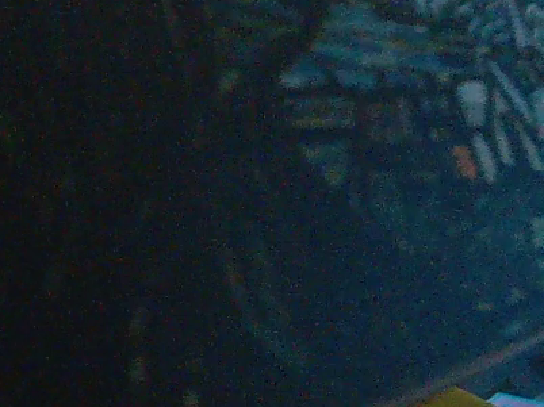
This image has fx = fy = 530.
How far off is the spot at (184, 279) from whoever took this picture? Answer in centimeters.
4.6cm.
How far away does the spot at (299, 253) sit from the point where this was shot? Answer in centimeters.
5.1cm.
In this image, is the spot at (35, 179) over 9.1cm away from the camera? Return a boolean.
False
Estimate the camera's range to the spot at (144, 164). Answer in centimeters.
4.6cm.
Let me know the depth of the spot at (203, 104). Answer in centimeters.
5.0cm.
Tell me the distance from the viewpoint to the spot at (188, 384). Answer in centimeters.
4.4cm.
